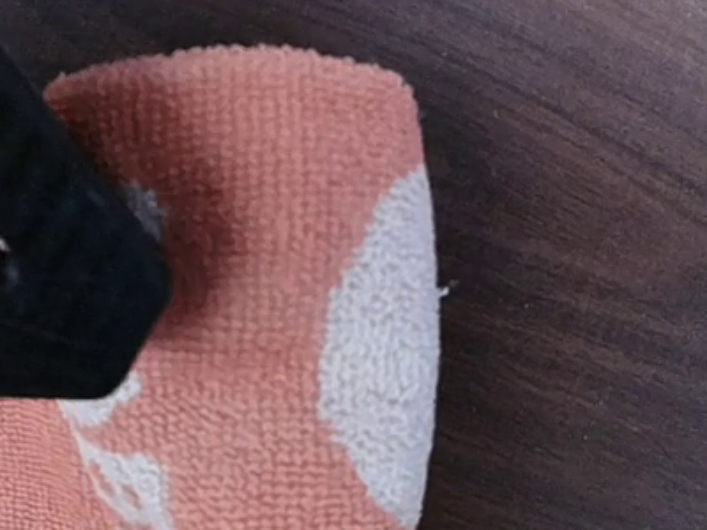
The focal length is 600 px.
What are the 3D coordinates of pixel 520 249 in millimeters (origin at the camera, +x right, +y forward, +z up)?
(33, 116, 3)

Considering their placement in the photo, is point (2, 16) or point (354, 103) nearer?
point (354, 103)

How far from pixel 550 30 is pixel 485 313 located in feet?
0.216

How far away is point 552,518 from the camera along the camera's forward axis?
10.9 cm

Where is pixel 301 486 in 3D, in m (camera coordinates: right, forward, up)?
(-0.006, 0.066, -0.026)

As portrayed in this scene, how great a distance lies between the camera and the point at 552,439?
11.1cm

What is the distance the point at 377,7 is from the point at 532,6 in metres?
0.036

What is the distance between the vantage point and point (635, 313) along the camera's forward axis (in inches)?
4.57

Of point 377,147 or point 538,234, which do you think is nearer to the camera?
point 377,147

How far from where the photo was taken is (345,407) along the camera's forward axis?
68 millimetres

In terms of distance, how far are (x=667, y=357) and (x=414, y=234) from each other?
0.075 meters

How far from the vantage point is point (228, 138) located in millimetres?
71

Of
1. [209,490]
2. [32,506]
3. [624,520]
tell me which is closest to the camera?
[209,490]

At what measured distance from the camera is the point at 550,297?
115mm

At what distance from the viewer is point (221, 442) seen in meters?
0.067

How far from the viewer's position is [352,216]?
0.073m

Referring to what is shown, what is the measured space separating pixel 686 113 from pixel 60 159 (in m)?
0.132

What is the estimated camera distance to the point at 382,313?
2.83 inches

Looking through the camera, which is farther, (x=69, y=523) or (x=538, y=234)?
(x=538, y=234)

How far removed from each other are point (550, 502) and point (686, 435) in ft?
0.115

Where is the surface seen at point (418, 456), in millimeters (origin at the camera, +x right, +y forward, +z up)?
(8, 72, -24)

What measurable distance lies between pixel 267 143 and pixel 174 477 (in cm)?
4.3

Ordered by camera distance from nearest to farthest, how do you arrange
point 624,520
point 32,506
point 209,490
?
point 209,490
point 32,506
point 624,520
